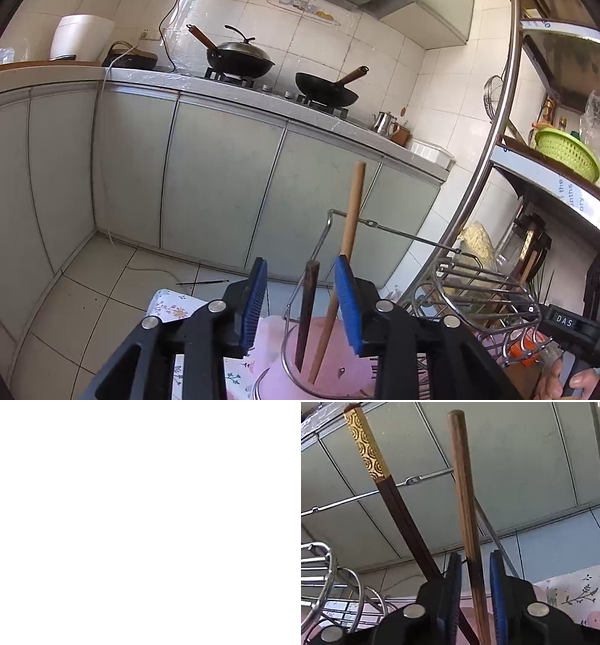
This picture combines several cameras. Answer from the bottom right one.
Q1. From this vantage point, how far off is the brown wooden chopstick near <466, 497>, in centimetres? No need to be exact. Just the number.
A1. 10

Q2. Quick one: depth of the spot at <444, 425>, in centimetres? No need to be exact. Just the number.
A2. 80

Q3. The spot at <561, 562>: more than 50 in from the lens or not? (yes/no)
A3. no

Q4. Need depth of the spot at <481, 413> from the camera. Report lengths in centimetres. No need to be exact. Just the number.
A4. 77

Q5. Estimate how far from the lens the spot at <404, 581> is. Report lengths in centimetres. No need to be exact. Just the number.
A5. 118

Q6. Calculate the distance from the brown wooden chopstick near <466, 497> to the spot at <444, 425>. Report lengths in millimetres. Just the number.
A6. 756

